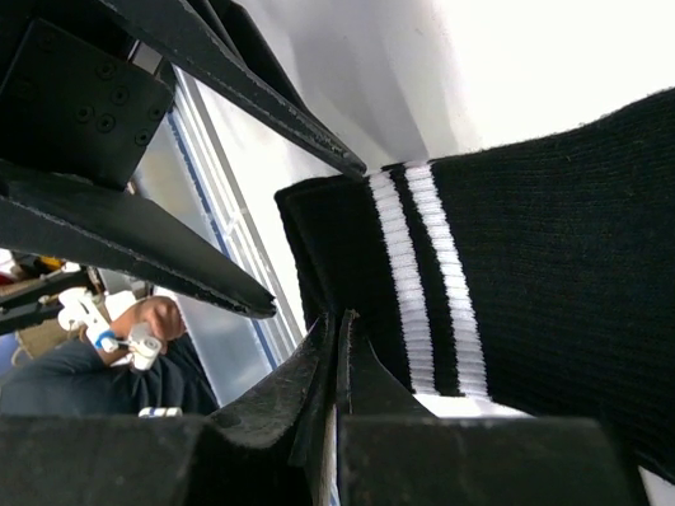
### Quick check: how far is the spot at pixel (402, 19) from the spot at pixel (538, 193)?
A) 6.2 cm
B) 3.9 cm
A) 6.2 cm

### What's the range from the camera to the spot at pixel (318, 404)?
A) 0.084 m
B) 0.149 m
A) 0.084 m

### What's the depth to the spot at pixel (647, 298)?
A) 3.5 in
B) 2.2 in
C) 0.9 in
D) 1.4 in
A) 3.5 in

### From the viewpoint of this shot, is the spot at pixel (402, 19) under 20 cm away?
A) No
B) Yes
B) Yes

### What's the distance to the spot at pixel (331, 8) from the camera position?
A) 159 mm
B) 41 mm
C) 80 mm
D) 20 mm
A) 159 mm

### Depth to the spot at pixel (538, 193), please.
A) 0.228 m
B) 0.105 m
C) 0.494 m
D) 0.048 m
B) 0.105 m

